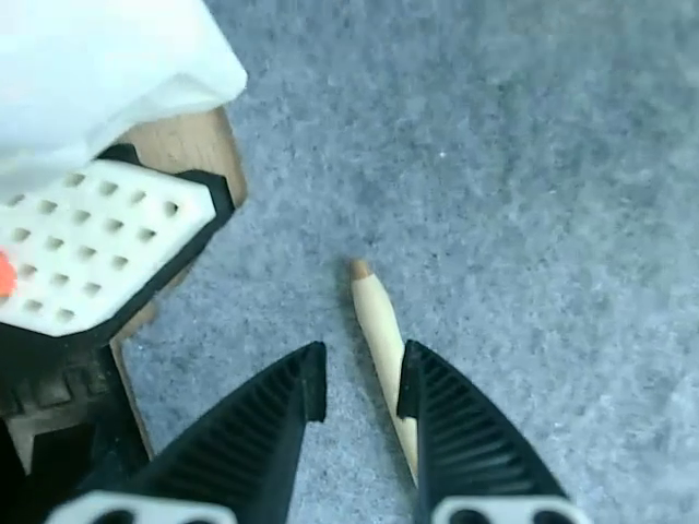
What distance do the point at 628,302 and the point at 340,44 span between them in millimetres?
116

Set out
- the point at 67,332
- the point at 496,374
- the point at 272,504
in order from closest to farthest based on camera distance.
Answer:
the point at 272,504 < the point at 67,332 < the point at 496,374

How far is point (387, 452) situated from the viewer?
16.0 centimetres

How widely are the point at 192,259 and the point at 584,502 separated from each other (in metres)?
0.149

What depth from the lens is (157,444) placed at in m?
0.159

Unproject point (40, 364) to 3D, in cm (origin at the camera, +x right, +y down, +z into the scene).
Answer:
(-9.5, 3.0, 14.5)

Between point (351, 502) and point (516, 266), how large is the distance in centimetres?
9.4

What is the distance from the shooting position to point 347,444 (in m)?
0.159

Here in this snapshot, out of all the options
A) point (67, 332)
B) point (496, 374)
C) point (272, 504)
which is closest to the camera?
point (272, 504)

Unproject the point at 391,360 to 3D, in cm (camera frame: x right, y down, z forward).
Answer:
(0.9, 3.0, 14.8)

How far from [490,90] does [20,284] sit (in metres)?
0.141

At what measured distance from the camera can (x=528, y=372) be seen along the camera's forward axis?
15.6 cm

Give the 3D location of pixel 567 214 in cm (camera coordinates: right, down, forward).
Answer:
(6.2, -1.4, 14.8)

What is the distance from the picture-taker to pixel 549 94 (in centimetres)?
14.3

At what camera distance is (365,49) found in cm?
14.1

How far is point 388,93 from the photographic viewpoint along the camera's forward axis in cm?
14.3

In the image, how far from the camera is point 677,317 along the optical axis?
6.03 inches

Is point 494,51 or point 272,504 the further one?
point 494,51

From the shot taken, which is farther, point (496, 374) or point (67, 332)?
point (496, 374)

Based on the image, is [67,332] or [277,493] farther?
[67,332]

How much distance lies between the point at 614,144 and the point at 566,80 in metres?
0.024

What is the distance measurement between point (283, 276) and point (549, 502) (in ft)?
0.318

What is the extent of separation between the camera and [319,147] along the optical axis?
0.145 metres
